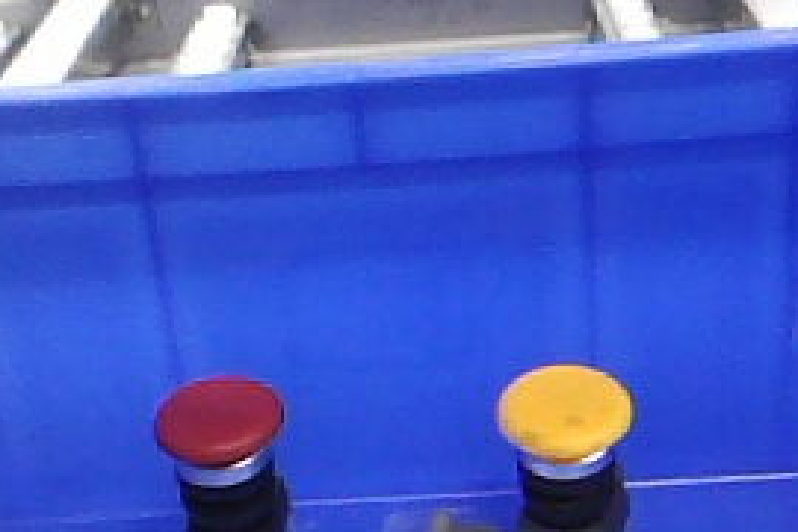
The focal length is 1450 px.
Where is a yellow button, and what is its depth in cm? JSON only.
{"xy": [563, 412], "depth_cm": 41.8}
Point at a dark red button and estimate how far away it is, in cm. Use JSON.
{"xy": [220, 421], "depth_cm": 43.2}
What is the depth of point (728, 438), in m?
0.50
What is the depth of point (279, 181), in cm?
45.6
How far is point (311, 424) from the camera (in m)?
0.50
